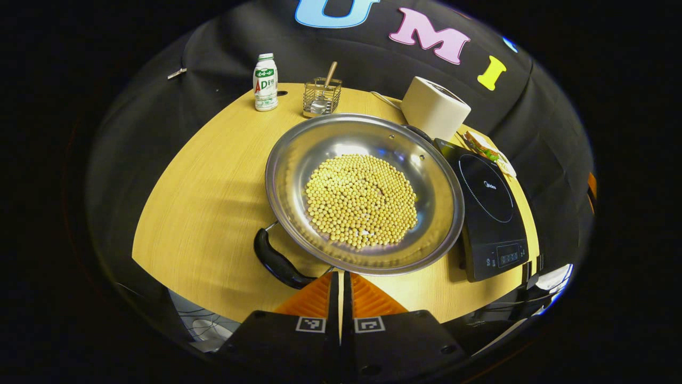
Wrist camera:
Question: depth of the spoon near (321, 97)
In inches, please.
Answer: roughly 13.0 inches

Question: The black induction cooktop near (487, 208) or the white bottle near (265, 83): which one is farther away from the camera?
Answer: the white bottle

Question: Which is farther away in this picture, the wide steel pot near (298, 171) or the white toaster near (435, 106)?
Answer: the white toaster

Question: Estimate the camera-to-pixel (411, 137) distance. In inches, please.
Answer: roughly 10.3 inches

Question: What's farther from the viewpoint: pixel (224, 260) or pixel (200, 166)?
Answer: pixel (200, 166)

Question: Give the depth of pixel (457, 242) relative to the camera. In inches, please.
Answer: roughly 9.9 inches

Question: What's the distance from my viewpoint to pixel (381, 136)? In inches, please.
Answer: roughly 10.8 inches

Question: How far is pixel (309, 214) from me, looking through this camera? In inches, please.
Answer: roughly 8.4 inches

